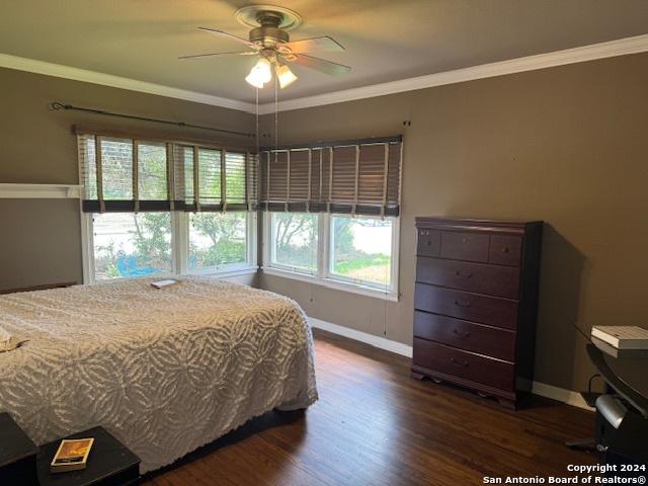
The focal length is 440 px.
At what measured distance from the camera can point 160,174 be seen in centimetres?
419

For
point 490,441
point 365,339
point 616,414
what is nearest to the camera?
point 616,414

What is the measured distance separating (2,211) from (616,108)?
4.34 meters

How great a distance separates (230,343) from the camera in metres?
2.42

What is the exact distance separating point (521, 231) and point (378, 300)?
166cm

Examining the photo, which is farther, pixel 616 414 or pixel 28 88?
pixel 28 88

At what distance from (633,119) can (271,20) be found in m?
2.27

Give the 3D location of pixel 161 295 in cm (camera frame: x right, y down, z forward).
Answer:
(-105, 34, 286)

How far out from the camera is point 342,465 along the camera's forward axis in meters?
2.35

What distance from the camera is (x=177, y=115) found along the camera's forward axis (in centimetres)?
430

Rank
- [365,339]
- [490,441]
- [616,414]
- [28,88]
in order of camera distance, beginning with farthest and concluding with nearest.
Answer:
[365,339], [28,88], [490,441], [616,414]

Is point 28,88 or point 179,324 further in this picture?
point 28,88

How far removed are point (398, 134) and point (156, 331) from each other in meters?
2.65

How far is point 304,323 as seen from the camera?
9.16 ft

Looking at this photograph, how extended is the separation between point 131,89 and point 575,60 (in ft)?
11.6

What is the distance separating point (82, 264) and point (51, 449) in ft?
7.73

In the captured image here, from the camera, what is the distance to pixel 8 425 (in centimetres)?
156

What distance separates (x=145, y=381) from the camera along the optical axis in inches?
82.4

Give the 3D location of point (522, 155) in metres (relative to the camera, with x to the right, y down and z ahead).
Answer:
(1.44, -0.63, 3.19)

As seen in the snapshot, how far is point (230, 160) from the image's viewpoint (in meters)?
4.77

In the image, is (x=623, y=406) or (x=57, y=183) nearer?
(x=623, y=406)

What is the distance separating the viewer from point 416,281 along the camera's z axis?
3.39m

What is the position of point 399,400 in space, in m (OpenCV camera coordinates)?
(0.53, 1.11, 3.11)
